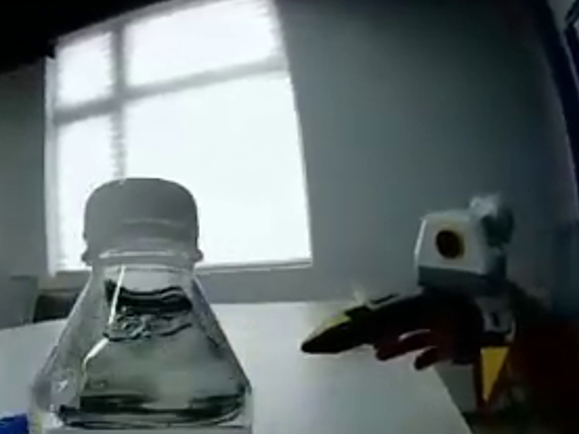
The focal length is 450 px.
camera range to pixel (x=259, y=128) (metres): 2.60
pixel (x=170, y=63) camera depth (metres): 2.74
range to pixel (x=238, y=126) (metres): 2.62
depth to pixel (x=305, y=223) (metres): 2.51
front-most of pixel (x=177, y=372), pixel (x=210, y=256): pixel (x=177, y=372)
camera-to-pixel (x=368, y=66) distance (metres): 2.46
